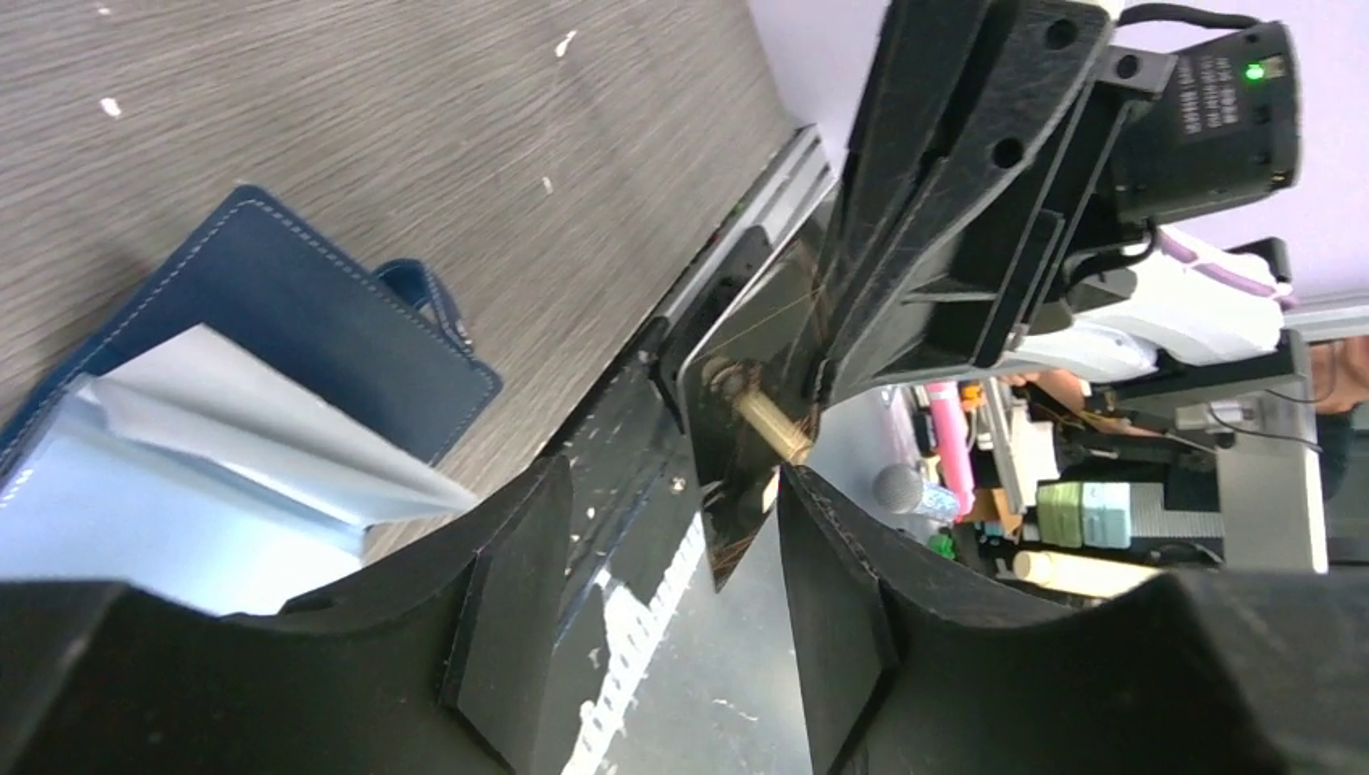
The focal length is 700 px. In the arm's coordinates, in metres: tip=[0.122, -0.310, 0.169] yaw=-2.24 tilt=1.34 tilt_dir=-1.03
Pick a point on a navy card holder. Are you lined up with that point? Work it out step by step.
Navy card holder: at (349, 326)
Where the gripper would land if it went straight down: (287, 515)
Offset right in the image: about -0.015 m (measured in the arm's xy plane; from this camera angle, the point appears right of the landing spot)
Offset up in the image: about 0.052 m
Image right, in the arm's axes = (cos(yaw), sin(yaw)) = (cos(-2.24), sin(-2.24)) = (-0.620, -0.784)
Image up, in the arm's axes = (-sin(yaw), cos(yaw)) = (0.784, -0.620)
Move = offset right * image right + offset up * image up = -0.015 * (-0.620, -0.784) + 0.052 * (0.784, -0.620) = (0.050, -0.020) m
Target = tip + move = (0.122, -0.310) + (0.050, -0.020) = (0.172, -0.330) m
Distance to move = sqrt(0.050^2 + (-0.020)^2) = 0.054 m
Lined up (within 0.02 m)? 0.054 >= 0.02, so no
